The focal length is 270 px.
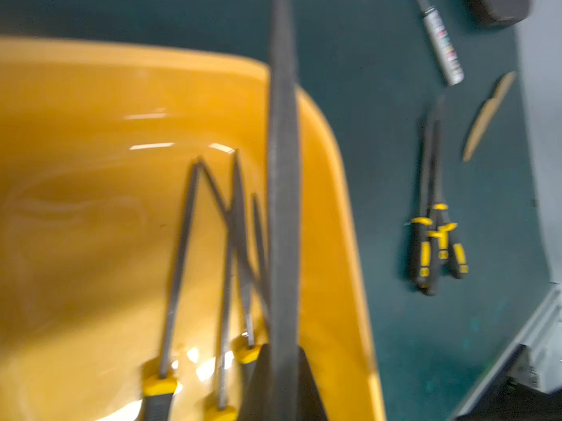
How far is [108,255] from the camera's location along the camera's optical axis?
13.1 centimetres

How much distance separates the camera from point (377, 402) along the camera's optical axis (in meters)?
0.134

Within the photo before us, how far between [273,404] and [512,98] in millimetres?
561

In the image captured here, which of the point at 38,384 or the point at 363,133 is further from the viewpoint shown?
the point at 363,133

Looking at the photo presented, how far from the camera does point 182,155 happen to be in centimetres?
15.1

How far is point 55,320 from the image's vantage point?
0.393ft

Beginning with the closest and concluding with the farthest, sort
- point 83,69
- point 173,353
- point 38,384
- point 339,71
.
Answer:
point 83,69, point 38,384, point 173,353, point 339,71

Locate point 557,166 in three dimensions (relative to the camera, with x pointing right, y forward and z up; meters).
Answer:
(0.483, 0.459, 0.073)

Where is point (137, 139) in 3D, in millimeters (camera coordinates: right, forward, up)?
(-74, 139, 35)

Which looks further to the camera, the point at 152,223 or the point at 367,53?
the point at 367,53

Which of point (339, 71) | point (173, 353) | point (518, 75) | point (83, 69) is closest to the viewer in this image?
point (83, 69)

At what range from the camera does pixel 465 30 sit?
0.348 meters

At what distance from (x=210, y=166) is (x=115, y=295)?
3.12 inches

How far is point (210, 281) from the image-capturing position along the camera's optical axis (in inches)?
6.14

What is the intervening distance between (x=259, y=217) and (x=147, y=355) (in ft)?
0.300

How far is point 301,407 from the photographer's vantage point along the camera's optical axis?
0.220 feet

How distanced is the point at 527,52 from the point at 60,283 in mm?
682

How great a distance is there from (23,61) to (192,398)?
0.515 feet

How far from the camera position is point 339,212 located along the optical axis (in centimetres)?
12.7

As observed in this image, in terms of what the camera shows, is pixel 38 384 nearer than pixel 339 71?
Yes

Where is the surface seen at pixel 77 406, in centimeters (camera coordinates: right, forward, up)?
(-9.2, 12.2, -8.3)

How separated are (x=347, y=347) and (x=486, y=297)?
1.032ft

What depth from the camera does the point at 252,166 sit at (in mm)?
171
